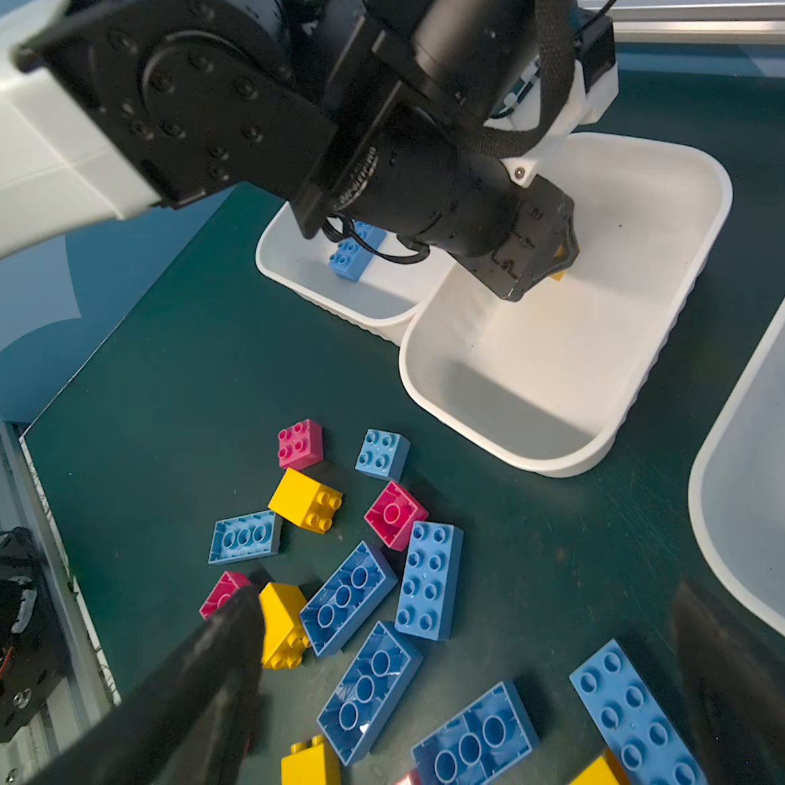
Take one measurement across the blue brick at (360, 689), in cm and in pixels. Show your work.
Actual size ≈ 3.7 cm
Opposite edges: (342, 678), (393, 710)
Size in pixels = sqrt((393 - 342)^2 + (710 - 678)^2) = 60 px
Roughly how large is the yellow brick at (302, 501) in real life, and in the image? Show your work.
Actual size ≈ 4.9 cm
Opposite edges: (277, 488), (332, 516)
Size in pixels = sqrt((332 - 277)^2 + (516 - 488)^2) = 62 px
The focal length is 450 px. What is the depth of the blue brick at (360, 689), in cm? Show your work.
Depth = focal length * actual size / size in pixels = 450 * 3.7 / 60 = 27.8 cm
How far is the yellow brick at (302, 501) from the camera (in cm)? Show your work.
Depth = focal length * actual size / size in pixels = 450 * 4.9 / 62 = 35.6 cm
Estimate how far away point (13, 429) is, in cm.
62.3
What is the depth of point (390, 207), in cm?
21.0
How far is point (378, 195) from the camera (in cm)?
20.3
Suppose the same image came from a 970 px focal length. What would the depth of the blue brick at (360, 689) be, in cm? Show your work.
Depth = focal length * actual size / size in pixels = 970 * 3.7 / 60 = 59.8 cm
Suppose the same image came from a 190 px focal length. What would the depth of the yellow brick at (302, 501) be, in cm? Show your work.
Depth = focal length * actual size / size in pixels = 190 * 4.9 / 62 = 15.0 cm
